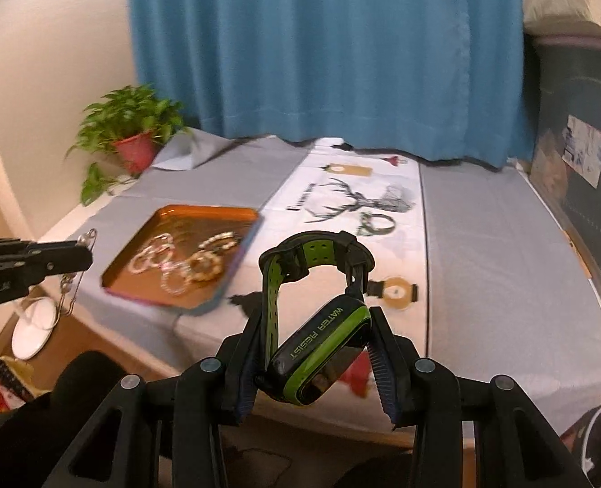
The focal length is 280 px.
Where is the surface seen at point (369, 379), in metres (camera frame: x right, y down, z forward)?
(0.073, 0.148, 0.270)

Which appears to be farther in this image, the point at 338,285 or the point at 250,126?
the point at 250,126

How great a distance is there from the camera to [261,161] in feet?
2.510

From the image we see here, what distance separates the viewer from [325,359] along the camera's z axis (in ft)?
0.280

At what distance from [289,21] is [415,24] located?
1.094 ft

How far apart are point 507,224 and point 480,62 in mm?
426

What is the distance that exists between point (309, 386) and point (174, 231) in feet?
1.681

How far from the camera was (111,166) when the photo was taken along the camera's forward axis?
0.809 metres

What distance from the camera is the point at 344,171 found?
0.670 meters

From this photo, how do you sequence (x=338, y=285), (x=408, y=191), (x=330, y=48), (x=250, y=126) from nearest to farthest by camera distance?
(x=338, y=285)
(x=408, y=191)
(x=330, y=48)
(x=250, y=126)

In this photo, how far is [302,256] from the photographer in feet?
0.436

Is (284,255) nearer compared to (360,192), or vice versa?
(284,255)

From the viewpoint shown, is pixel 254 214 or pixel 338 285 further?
pixel 254 214

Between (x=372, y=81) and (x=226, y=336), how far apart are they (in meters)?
0.659

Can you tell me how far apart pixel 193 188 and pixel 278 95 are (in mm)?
385

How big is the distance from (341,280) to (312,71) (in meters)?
0.622

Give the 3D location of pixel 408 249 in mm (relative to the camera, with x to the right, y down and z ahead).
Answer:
(175, 10, 427)

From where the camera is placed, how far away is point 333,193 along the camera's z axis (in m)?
0.583

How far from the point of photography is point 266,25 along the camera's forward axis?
2.080ft

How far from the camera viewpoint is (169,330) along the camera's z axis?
342 mm

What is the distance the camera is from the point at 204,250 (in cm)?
46.3

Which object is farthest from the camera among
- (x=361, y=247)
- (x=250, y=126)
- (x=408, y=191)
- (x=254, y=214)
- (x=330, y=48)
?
(x=250, y=126)

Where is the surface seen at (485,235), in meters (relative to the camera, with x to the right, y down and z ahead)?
(0.340, -0.014, 0.431)
